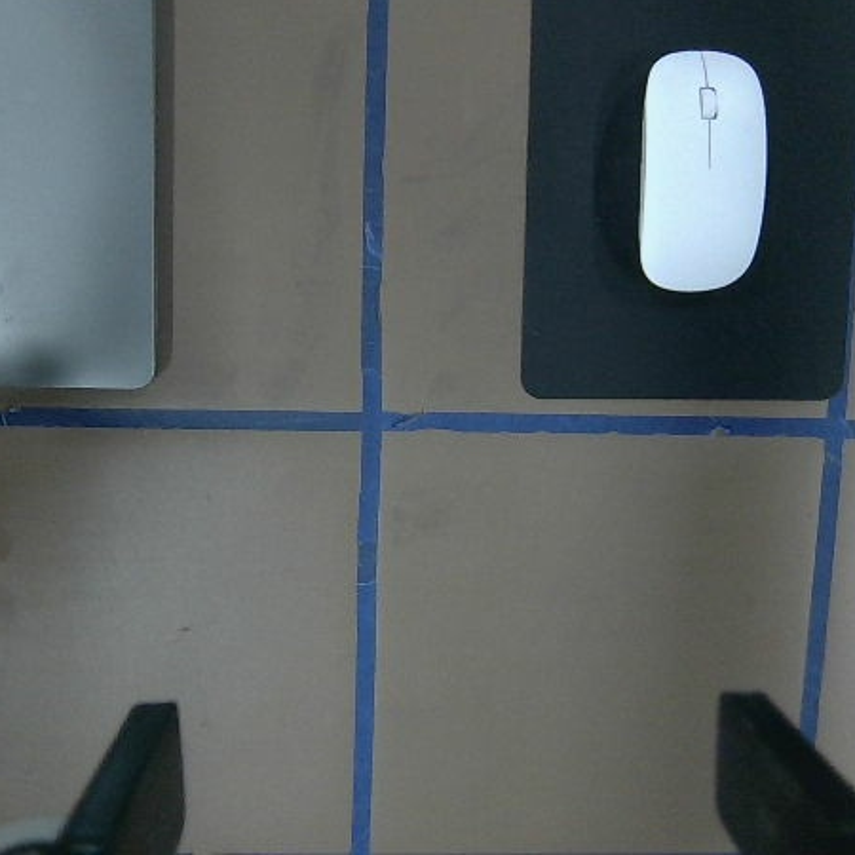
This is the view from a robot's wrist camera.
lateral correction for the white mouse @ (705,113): Right
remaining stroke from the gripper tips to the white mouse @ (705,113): 10.4 inches
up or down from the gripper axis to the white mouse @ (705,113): Up
